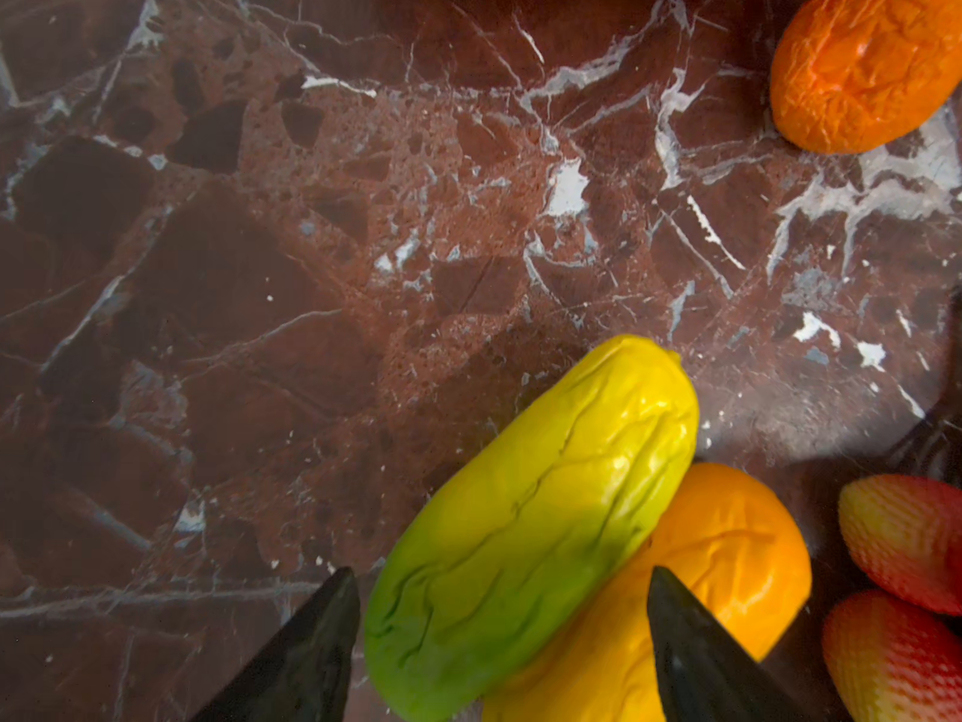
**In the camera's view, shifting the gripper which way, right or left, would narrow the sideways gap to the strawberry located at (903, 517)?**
right

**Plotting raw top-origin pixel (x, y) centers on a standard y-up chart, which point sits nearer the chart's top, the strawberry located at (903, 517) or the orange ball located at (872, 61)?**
the strawberry

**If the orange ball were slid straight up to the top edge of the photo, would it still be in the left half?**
no

